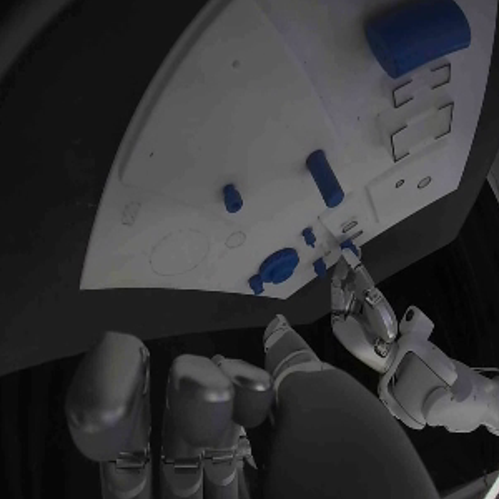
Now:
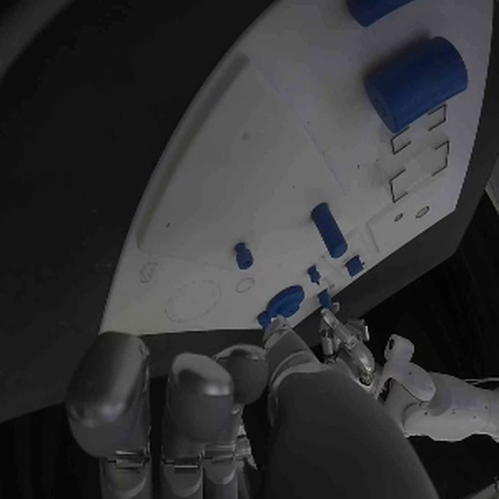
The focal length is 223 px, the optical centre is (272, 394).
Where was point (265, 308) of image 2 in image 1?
[257, 271]
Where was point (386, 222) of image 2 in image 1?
[386, 187]
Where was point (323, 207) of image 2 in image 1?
[319, 154]
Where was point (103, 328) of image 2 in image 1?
[85, 278]
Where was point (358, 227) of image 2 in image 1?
[357, 189]
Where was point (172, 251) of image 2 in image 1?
[155, 187]
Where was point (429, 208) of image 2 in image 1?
[432, 180]
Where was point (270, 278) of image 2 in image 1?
[262, 236]
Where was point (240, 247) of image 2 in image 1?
[229, 188]
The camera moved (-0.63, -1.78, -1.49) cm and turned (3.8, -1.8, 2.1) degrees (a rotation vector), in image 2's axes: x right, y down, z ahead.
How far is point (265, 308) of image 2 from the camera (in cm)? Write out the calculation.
Match in image 1: (257, 271)
Lens distortion: too large to triangulate
Estimated depth: about 32.8 cm
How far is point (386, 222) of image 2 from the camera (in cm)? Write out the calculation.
Match in image 1: (386, 187)
Lens distortion: too large to triangulate
Estimated depth: about 22.9 cm
